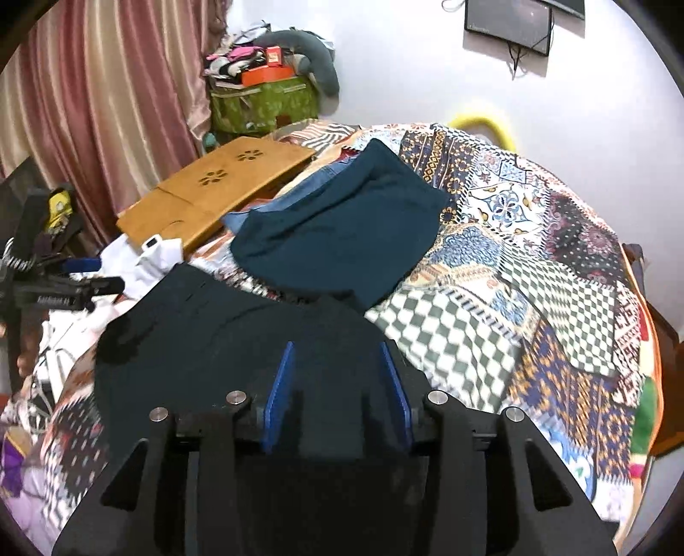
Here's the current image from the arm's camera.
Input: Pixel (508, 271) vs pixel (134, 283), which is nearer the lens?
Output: pixel (508, 271)
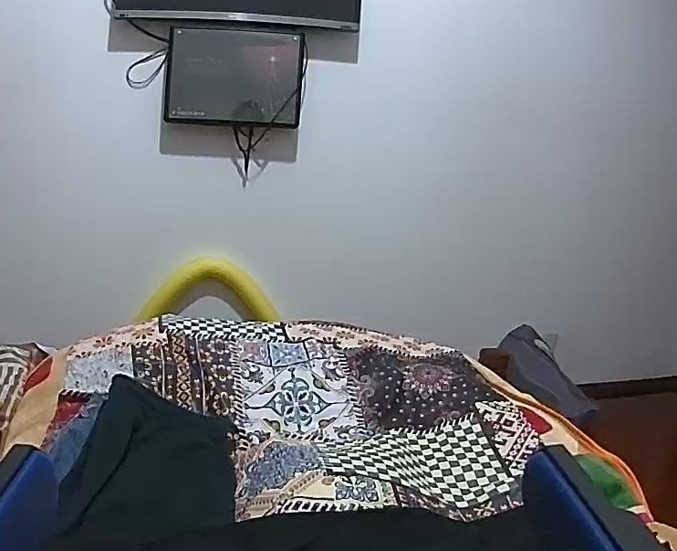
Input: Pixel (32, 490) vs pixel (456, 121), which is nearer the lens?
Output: pixel (32, 490)
